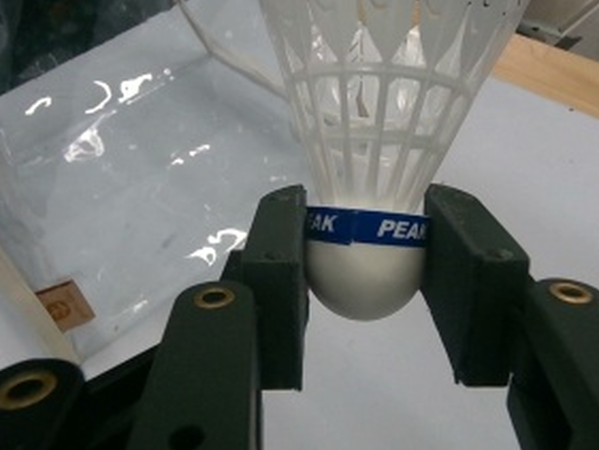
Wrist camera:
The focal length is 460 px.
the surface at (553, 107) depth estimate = 339 millimeters
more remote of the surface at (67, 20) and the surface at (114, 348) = The surface at (67, 20)
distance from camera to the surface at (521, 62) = 408 millimeters
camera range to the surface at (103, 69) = 444 millimeters
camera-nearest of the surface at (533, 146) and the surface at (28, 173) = The surface at (533, 146)
